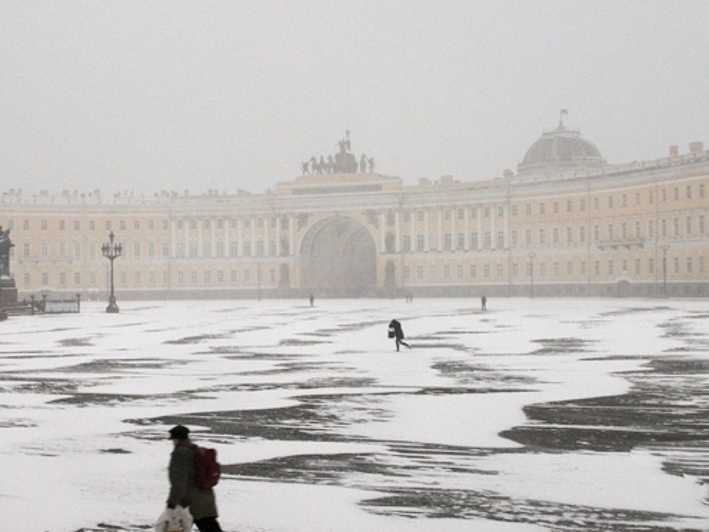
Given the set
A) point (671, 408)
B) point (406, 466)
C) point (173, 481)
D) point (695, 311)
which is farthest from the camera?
point (695, 311)

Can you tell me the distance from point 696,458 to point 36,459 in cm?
777

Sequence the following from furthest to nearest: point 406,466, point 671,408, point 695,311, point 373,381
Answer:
point 695,311 > point 373,381 > point 671,408 > point 406,466

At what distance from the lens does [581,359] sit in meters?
28.5

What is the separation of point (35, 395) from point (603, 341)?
66.7ft

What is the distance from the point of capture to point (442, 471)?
42.5ft

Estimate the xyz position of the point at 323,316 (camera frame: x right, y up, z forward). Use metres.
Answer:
(-1.67, -2.76, 62.71)

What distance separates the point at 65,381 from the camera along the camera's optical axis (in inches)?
926

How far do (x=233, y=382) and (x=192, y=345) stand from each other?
1344 cm

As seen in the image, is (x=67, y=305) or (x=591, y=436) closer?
(x=591, y=436)

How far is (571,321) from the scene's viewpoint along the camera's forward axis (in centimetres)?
5169

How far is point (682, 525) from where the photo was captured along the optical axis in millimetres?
10238

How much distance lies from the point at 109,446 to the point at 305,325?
36452 millimetres

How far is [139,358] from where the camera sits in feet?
100

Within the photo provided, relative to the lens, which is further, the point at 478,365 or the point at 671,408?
the point at 478,365

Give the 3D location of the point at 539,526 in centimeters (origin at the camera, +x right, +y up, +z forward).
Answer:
(164, -231, 1023)

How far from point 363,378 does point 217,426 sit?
7.91 metres

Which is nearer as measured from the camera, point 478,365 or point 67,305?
point 478,365

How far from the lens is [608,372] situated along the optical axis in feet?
81.4

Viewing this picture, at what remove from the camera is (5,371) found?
84.5 feet

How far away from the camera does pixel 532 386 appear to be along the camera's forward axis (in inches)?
863

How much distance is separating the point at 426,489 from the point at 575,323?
124ft

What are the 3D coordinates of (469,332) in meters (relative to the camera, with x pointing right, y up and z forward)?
(4.27, -2.48, 43.11)
